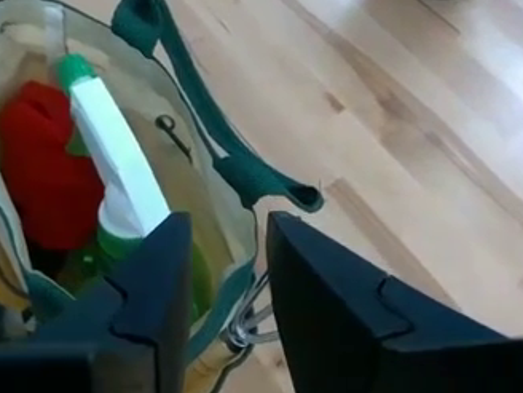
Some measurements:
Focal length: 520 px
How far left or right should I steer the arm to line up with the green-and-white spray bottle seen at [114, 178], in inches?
Left: 1.7 inches

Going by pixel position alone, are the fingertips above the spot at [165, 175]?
No

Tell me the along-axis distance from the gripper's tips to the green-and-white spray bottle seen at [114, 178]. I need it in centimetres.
10.0 centimetres

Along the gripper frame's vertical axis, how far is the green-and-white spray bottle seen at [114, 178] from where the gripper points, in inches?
Down: 1.2 inches

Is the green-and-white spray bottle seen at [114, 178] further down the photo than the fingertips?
No

